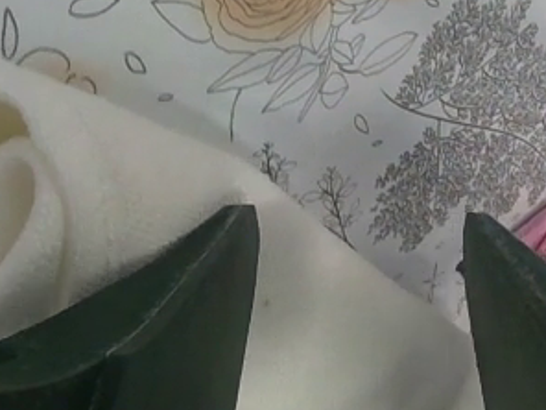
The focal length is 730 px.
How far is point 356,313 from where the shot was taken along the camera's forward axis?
188mm

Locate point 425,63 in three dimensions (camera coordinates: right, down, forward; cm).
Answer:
(4.2, -3.9, 19.5)

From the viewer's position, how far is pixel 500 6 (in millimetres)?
203

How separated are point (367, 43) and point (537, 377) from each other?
109 mm

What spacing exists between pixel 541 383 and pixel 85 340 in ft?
0.172

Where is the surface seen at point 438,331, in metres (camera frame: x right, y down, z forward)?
(0.050, 0.038, 0.220)

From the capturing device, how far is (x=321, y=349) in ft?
0.597

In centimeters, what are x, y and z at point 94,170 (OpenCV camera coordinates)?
(-2.8, -0.6, 12.1)

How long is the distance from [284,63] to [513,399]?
92 millimetres

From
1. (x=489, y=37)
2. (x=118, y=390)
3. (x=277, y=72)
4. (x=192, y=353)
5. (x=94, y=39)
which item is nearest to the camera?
(x=118, y=390)

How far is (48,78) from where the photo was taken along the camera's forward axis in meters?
0.121

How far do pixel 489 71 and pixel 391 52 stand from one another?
50 mm

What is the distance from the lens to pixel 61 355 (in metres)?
0.079

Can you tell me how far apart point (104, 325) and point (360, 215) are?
5.23 inches

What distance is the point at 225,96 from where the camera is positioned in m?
0.158

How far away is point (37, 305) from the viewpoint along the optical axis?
0.391 feet

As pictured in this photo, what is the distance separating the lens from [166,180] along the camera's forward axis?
0.443 feet

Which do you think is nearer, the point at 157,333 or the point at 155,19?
the point at 157,333

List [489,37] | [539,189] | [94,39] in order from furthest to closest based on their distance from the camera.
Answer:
[539,189], [489,37], [94,39]

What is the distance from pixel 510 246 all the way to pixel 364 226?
0.339ft

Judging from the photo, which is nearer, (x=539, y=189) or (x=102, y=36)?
(x=102, y=36)

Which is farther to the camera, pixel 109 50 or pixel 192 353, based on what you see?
pixel 109 50

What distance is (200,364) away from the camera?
0.109 meters
